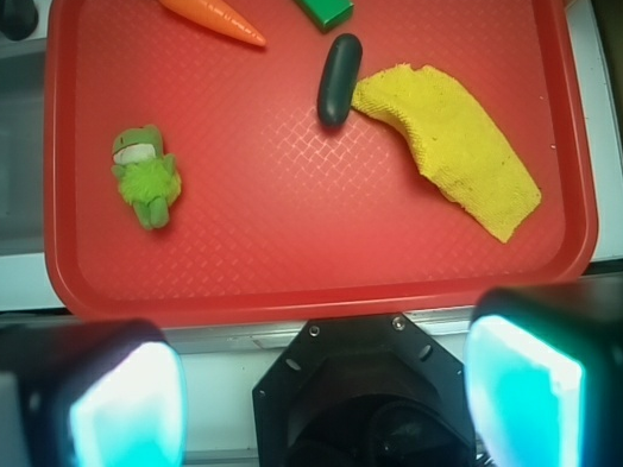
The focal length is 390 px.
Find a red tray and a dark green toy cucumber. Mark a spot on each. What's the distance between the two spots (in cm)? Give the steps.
Red tray: pixel (325, 296), depth ≈ 27.5 cm
Dark green toy cucumber: pixel (339, 79), depth ≈ 27.5 cm
Gap across the image ≈ 15.3 cm
Depth gap = 27.5 - 27.5 = 0.0 cm
Total distance = √(gap across the image² + depth gap²) = √(15.3² + 0.0²) = 15.3 cm
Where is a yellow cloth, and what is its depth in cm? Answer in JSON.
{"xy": [455, 147], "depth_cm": 26.5}
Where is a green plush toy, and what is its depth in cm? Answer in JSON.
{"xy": [146, 175], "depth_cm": 25.9}
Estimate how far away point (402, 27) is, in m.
0.301
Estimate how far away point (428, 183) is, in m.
0.287
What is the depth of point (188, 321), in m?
0.269
